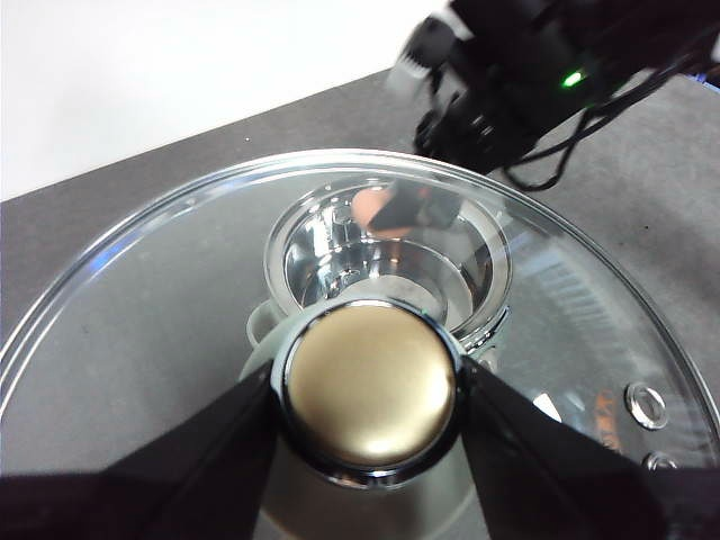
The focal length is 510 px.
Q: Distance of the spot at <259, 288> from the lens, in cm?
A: 64.0 centimetres
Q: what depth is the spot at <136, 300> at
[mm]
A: 632 millimetres
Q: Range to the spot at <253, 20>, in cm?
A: 78.4 centimetres
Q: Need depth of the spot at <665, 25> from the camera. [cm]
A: 26.8 centimetres
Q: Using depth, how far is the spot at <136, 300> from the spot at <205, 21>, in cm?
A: 41.7 centimetres
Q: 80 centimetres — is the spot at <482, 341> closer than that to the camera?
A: yes
